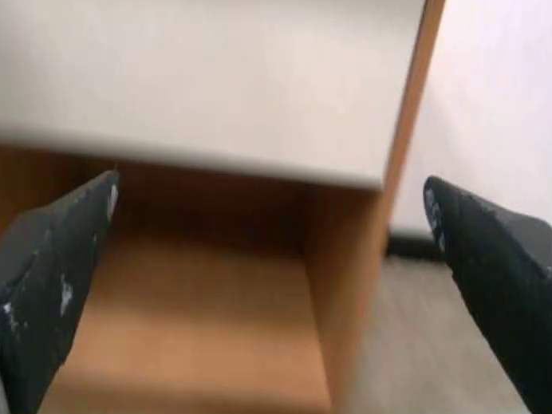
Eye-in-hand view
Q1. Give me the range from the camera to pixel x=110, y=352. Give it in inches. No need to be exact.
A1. 18 inches.

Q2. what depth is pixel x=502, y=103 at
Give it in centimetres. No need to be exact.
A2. 65 centimetres.

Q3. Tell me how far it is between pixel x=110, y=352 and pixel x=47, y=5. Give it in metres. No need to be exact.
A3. 0.31 metres.

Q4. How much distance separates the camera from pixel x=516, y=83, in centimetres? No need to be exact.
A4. 63 centimetres.

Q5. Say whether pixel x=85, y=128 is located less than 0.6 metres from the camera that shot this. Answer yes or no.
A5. Yes.

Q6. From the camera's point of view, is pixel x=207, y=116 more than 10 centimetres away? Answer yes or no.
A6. Yes.

